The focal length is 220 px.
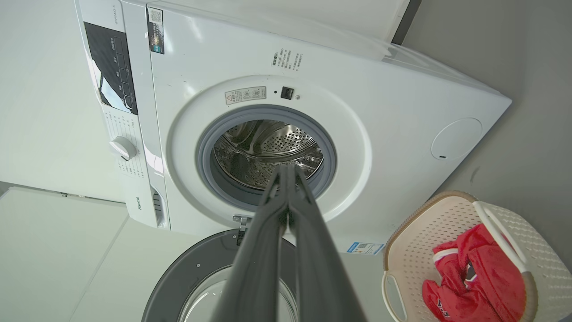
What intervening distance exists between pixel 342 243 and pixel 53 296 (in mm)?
1284

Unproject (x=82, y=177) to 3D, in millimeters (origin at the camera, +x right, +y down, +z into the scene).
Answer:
(-1258, 114, 1357)

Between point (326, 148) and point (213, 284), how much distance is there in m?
0.423

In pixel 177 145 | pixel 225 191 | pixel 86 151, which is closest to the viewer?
pixel 177 145

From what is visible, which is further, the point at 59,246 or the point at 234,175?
the point at 59,246

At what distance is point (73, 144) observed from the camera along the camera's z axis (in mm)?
1212

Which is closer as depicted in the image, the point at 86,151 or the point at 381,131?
the point at 381,131

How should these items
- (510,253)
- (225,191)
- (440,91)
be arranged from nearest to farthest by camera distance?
(510,253) → (440,91) → (225,191)

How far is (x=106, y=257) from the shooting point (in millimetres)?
1119

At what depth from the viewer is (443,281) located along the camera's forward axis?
47.4 cm

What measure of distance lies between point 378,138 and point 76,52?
4.090 feet

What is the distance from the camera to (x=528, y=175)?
0.407 meters

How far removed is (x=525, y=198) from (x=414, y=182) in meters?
0.207

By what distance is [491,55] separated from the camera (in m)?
0.517

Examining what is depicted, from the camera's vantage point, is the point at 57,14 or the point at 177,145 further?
the point at 57,14

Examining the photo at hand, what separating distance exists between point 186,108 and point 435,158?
0.559 metres

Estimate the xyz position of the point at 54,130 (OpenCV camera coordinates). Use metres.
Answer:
(-1.243, -0.154, 1.156)

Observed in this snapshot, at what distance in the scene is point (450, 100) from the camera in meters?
0.423

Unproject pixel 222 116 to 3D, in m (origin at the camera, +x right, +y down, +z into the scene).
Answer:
(-0.126, -0.089, 0.457)

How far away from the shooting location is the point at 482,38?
0.546 meters

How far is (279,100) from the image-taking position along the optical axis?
43.7 centimetres

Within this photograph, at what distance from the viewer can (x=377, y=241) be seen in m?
0.729

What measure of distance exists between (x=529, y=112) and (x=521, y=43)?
16.5cm
